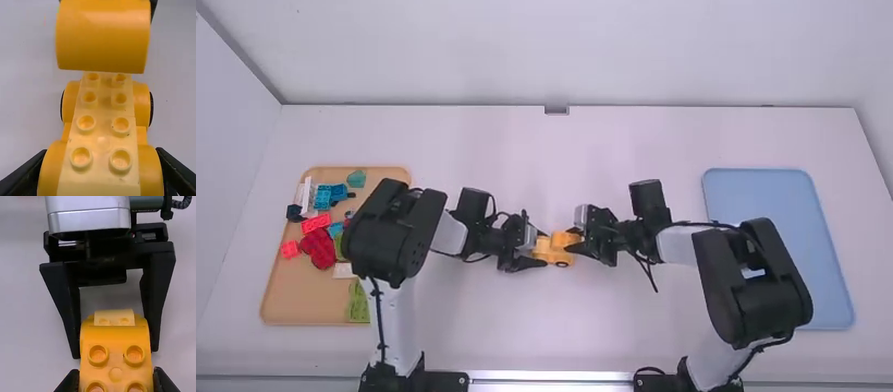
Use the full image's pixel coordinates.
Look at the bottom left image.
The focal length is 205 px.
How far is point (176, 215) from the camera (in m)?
0.32
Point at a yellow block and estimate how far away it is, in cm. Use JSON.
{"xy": [116, 390], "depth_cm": 8.6}
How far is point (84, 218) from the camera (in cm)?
9.9
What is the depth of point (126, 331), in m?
0.10
